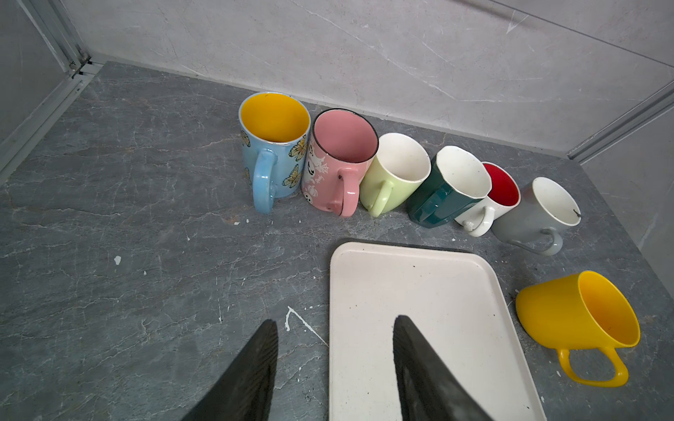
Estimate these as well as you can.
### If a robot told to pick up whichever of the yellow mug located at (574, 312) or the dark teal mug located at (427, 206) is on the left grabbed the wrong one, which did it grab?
the yellow mug

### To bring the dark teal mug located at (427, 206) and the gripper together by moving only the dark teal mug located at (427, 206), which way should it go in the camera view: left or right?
left

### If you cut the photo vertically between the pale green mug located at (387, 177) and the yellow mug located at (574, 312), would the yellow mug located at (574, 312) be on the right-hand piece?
yes

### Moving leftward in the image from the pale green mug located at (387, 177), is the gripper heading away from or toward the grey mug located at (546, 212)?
away from

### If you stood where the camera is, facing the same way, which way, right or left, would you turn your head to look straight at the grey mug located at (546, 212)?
right

